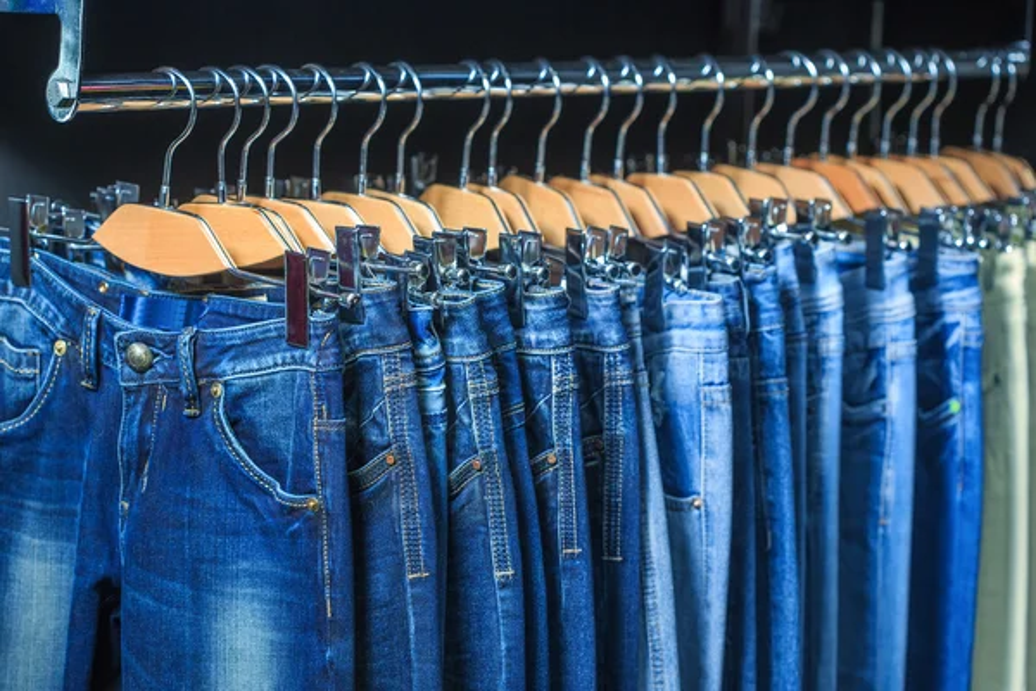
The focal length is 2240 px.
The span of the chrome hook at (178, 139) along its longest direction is 0.1 m.
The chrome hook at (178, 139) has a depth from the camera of 1.6 m.
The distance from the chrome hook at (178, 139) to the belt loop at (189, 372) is 0.2 m.
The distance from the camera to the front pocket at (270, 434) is 1.5 m.
